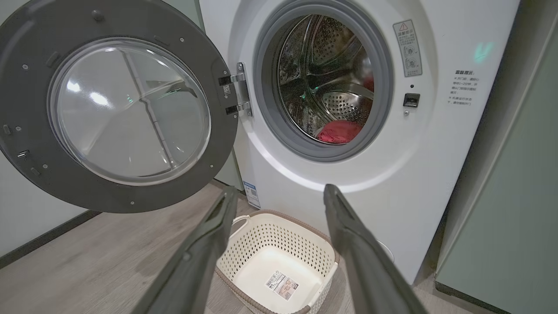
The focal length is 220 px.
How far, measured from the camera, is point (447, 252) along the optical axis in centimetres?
43.1

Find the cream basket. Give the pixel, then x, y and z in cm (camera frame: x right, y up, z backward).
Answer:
(244,253), at (-10.2, -28.7, -64.1)

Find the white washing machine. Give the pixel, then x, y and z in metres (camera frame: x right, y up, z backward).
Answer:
(418, 144), at (0.240, 0.024, -0.361)

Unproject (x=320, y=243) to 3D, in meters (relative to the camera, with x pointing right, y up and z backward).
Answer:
(0.109, -0.222, -0.556)

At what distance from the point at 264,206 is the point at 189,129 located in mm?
405

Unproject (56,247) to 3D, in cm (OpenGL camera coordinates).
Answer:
(-92.3, -36.8, -83.6)

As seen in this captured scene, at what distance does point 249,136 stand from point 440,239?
56.1 cm

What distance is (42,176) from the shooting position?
14.77 inches

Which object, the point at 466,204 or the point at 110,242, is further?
the point at 110,242

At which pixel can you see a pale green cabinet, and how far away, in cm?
(514,209), 32.0 cm

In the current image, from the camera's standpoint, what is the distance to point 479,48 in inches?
10.16

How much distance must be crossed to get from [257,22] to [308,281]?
0.661 meters

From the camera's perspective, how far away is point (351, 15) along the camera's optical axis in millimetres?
344

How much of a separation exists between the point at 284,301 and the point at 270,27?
0.655m

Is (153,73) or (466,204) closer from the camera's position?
(466,204)

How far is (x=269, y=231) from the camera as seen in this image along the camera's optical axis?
2.197ft

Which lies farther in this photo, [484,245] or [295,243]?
[295,243]

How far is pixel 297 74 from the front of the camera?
30.01 inches

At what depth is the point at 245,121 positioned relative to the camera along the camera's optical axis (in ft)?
2.073

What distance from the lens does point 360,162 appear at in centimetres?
47.2
